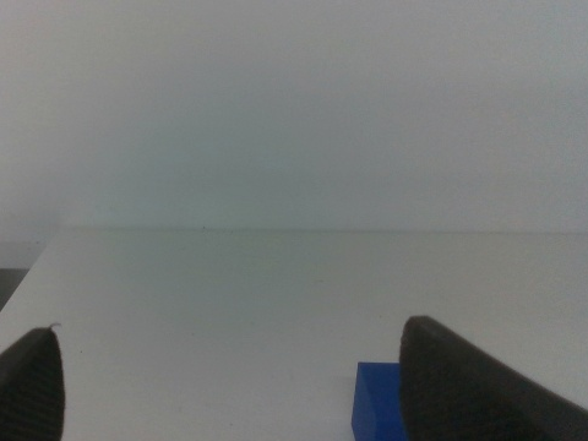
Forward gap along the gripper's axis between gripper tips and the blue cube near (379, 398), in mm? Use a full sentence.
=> The forward offset of the blue cube near (379, 398) from the gripper's fingertips along the gripper's pointing direction is 168 mm.
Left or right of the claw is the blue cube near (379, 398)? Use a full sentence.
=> To line up with the blue cube near (379, 398), the gripper must shift right.
